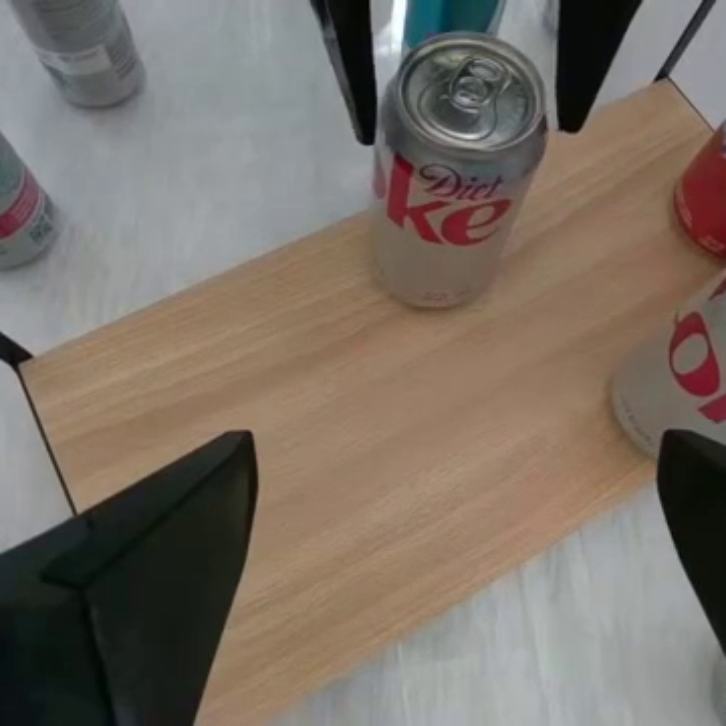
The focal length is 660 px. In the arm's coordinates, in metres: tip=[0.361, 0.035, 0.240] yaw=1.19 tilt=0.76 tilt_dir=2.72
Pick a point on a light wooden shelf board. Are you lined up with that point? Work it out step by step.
Light wooden shelf board: at (343, 384)
Where the gripper would land if lowered straight down: (409, 579)
Error right in the image ≈ -0.033 m
Error up in the image ≈ 0.089 m
Image right, in the arm's axes = (cos(yaw), sin(yaw)) = (cos(1.19), sin(1.19)) = (0.372, 0.928)
Image up, in the arm's axes = (-sin(yaw), cos(yaw)) = (-0.928, 0.372)
Move = error right × image right + error up × image up = -0.033 × (0.372, 0.928) + 0.089 × (-0.928, 0.372) = (-0.095, 0.002) m
Goal = tip + move = (0.361, 0.035) + (-0.095, 0.002) = (0.266, 0.037) m
Distance to move = √((-0.095)² + 0.002²) = 0.095 m
Lined up (within 0.02 m)? 0.095 ≥ 0.02, so no
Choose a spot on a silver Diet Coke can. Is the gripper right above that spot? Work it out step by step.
Silver Diet Coke can: at (460, 170)
Where the gripper would land if lowered straight down: (409, 579)
Error right in the image ≈ 0.012 m
Error up in the image ≈ 0.131 m
Image right, in the arm's axes = (cos(yaw), sin(yaw)) = (cos(1.19), sin(1.19)) = (0.372, 0.928)
Image up, in the arm's axes = (-sin(yaw), cos(yaw)) = (-0.928, 0.372)
Move = error right × image right + error up × image up = 0.012 × (0.372, 0.928) + 0.131 × (-0.928, 0.372) = (-0.117, 0.060) m
Goal = tip + move = (0.361, 0.035) + (-0.117, 0.060) = (0.244, 0.095) m
Distance to move = √((-0.117)² + 0.060²) = 0.131 m
Lined up (within 0.02 m)? 0.131 ≥ 0.02, so no
